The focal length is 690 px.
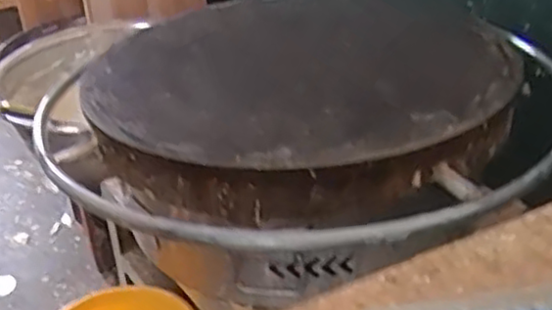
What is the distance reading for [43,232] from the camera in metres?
1.605

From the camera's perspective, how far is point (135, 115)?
84.7cm

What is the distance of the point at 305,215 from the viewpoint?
752 mm

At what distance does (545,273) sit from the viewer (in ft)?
1.917

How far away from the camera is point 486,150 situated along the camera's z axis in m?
0.828

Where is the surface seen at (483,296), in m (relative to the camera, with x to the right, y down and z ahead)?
(0.164, 0.114, 0.561)

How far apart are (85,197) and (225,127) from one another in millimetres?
182

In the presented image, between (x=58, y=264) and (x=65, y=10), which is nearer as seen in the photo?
(x=58, y=264)

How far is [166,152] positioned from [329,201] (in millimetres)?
187

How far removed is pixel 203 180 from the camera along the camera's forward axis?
0.751 meters

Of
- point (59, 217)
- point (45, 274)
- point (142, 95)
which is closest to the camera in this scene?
point (142, 95)

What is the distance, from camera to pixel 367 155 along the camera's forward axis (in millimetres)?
714

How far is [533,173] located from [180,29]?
0.552 meters

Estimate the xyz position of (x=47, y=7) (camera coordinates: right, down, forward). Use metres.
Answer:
(-0.818, -0.530, 2.418)

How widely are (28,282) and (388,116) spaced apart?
0.979m

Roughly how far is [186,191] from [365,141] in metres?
0.204

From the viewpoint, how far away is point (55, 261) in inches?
59.57

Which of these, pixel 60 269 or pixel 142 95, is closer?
pixel 142 95

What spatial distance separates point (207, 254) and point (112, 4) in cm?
113.7

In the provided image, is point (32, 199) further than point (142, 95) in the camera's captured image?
Yes

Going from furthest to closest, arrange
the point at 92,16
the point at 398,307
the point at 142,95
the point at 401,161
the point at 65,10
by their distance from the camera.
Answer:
the point at 65,10 > the point at 92,16 > the point at 142,95 > the point at 401,161 > the point at 398,307

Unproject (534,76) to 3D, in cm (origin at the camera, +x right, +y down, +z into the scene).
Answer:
(44.1, -13.2, 125.7)

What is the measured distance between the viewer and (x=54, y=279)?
1450 millimetres
